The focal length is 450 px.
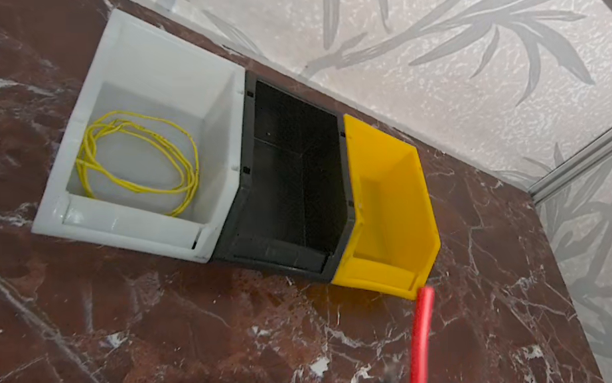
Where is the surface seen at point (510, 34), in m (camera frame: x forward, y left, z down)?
(0.641, -0.324, -0.233)

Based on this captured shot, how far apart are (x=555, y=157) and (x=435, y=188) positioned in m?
0.374

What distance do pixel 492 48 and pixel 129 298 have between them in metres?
0.587

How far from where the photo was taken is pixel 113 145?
446mm

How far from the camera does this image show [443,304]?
57.4 centimetres

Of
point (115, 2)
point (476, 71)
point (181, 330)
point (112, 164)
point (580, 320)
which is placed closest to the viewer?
point (181, 330)

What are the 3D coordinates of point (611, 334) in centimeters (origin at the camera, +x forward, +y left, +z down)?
(75.5, -57.0, 25.3)

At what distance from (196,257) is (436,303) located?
319mm

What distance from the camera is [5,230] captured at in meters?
0.376

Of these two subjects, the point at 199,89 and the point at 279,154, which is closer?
the point at 199,89

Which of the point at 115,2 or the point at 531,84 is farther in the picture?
the point at 531,84

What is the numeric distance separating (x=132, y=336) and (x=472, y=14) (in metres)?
0.560

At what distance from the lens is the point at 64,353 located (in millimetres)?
354

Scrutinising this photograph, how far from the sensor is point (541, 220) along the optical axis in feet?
3.073

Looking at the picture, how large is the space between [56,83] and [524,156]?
0.797m

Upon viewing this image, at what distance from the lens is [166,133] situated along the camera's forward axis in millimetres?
480

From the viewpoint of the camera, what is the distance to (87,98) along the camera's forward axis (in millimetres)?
368

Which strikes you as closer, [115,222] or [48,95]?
[115,222]

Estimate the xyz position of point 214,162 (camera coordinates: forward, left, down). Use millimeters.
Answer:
(438, 78, -27)

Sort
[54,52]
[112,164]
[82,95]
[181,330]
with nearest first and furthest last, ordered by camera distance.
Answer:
[82,95], [181,330], [112,164], [54,52]

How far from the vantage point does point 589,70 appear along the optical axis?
694 millimetres

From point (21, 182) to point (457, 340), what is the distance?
472 mm

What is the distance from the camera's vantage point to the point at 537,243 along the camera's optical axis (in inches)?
31.52
